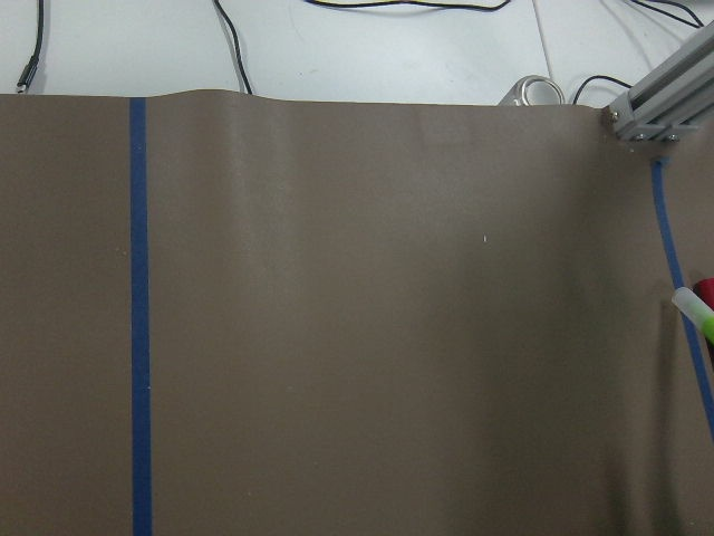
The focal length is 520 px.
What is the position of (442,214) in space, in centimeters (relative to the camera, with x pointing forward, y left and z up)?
(38.0, -6.3, 4.0)

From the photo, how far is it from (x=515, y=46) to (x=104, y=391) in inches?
20.83

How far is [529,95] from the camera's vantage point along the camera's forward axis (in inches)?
19.49

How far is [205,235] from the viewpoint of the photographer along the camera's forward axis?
1.112 feet

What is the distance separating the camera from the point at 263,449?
31.4 cm

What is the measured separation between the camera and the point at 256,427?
31.6 centimetres

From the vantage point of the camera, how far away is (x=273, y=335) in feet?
1.090

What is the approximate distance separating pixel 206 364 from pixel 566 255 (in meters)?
0.271

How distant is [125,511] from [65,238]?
166 mm

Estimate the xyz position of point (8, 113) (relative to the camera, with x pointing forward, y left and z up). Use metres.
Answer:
(0.331, 0.224, 0.101)

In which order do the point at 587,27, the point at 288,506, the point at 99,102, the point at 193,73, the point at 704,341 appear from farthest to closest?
the point at 587,27, the point at 193,73, the point at 704,341, the point at 99,102, the point at 288,506

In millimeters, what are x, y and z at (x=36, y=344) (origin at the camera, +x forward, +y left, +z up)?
(302, 187, -43)

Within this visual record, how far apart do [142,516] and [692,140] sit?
506 millimetres

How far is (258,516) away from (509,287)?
0.742 ft

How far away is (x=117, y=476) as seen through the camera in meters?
0.294

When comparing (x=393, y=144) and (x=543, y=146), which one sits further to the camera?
(x=543, y=146)

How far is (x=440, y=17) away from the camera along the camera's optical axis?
0.561m

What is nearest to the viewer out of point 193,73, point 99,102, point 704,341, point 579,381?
point 99,102

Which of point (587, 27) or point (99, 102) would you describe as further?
point (587, 27)

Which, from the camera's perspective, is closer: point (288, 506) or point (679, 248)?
point (288, 506)

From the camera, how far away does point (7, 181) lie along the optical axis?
1.052ft

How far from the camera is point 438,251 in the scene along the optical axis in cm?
37.2

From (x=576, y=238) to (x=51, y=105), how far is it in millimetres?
383
